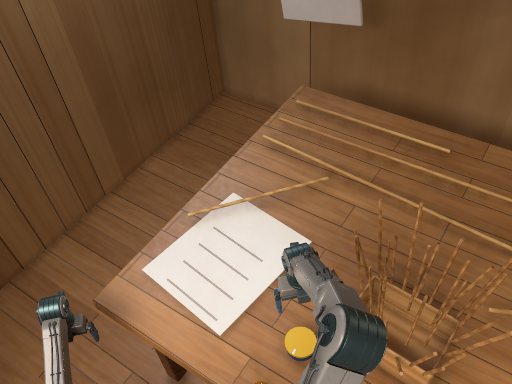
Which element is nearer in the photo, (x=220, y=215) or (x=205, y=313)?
(x=205, y=313)

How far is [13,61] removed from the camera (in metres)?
2.220

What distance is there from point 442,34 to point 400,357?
1.792 metres

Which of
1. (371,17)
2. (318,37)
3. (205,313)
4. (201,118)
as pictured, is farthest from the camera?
(201,118)

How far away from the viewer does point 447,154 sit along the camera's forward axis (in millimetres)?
2037

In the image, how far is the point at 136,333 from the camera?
5.291 feet

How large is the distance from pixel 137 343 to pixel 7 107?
1.281 m

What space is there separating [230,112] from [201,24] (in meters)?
0.647

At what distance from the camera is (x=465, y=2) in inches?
91.12

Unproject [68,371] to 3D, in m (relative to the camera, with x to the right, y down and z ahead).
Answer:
(-0.524, 0.502, 1.357)

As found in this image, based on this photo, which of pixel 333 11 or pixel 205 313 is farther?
pixel 333 11

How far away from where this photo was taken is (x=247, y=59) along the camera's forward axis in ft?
11.121

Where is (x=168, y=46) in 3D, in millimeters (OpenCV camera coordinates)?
(-548, -911, 3039)

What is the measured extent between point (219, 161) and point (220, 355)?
183.8 cm

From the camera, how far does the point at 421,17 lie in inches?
97.82

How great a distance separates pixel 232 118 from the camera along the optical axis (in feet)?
11.486

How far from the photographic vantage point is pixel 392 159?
1.990m

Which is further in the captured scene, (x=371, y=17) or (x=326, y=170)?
(x=371, y=17)

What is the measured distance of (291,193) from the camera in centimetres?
195.3

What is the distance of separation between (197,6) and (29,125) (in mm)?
1348

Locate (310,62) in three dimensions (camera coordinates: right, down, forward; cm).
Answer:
(34.7, -82.3, 308.8)

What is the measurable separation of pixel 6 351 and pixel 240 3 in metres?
2.393

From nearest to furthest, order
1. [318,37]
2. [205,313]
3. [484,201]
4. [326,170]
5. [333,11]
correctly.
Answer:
1. [205,313]
2. [484,201]
3. [326,170]
4. [333,11]
5. [318,37]
